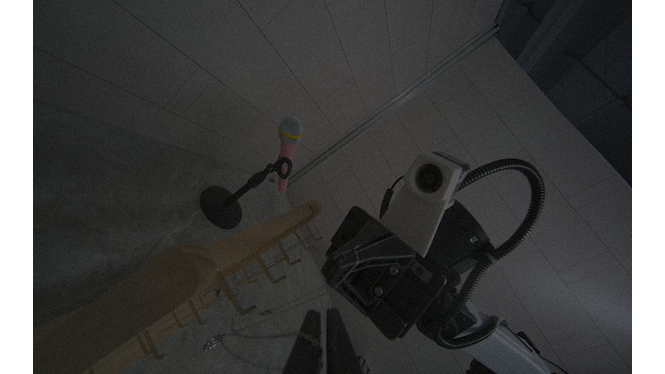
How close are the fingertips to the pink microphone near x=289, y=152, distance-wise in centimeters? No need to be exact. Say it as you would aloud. Thirty-nine centimetres
